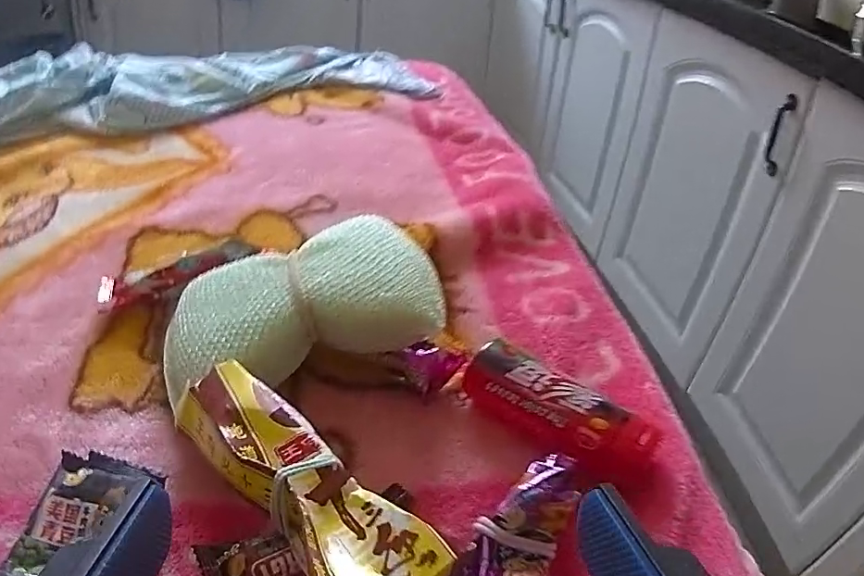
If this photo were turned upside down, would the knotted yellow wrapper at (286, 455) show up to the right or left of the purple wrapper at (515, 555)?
right

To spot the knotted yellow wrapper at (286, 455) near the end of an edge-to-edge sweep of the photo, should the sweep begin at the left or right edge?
right

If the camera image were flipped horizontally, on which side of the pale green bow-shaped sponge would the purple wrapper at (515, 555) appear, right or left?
left

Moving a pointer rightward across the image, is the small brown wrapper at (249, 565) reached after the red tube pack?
no

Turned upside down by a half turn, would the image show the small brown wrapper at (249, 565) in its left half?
no

